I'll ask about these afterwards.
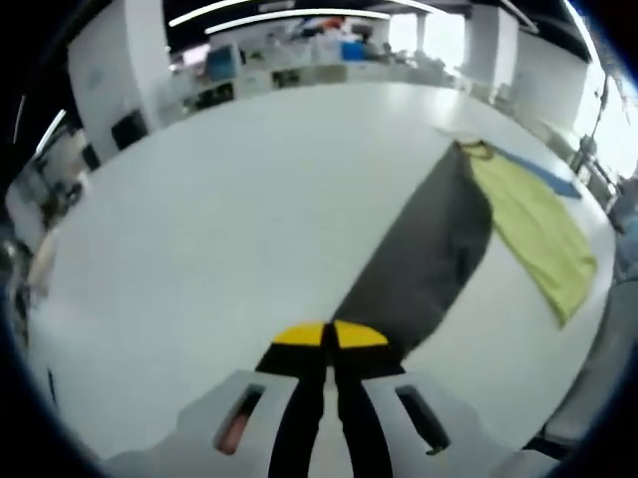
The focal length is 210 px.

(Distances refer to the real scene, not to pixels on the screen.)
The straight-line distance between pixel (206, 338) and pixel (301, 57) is 7.7ft.
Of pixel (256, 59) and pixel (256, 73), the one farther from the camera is pixel (256, 59).
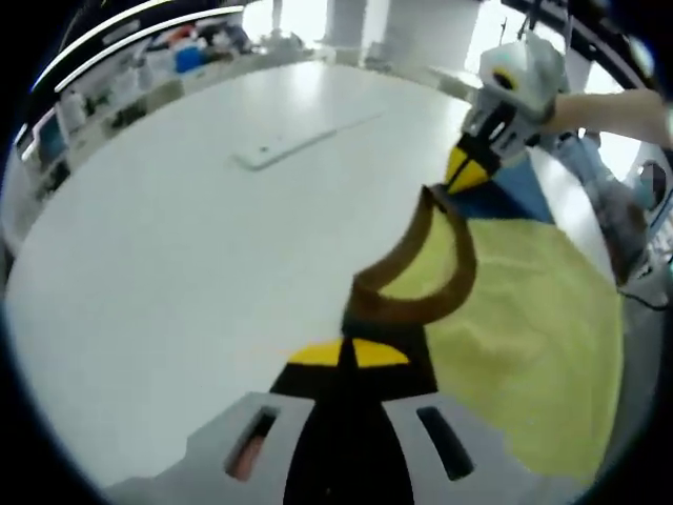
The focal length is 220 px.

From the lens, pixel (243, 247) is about 0.5ft away.
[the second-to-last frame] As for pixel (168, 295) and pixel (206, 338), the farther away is pixel (168, 295).
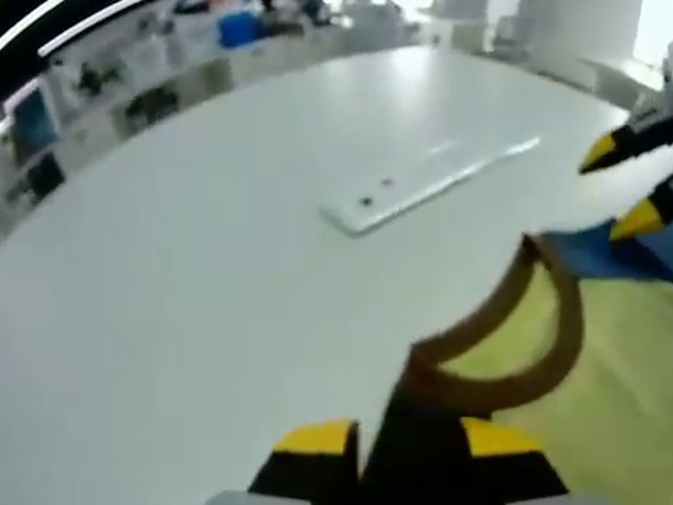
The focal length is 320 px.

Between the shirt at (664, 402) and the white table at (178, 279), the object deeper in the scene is the white table.
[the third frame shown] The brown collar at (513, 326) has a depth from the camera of 0.5ft.
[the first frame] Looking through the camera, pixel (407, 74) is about 6.1ft away.
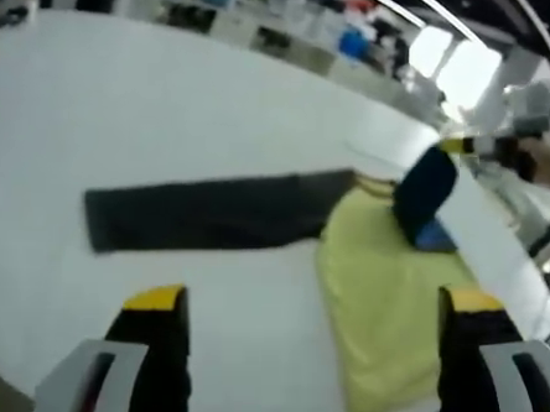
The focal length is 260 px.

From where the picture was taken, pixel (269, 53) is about 13.3ft away.
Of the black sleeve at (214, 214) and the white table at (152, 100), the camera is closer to the black sleeve.
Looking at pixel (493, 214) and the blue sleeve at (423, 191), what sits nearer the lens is the blue sleeve at (423, 191).
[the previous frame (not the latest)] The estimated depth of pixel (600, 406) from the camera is 0.4ft.
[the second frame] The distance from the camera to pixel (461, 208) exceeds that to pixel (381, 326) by 0.2ft.
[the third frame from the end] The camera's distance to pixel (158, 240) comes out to 0.5ft.
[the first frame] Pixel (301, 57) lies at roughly 5.2ft from the camera.
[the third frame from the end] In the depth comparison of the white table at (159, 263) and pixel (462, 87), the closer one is the white table at (159, 263).
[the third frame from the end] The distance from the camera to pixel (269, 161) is 0.7ft.
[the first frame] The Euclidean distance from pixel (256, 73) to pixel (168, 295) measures 7.1ft.
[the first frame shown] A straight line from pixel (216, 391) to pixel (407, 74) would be 9.3ft long.
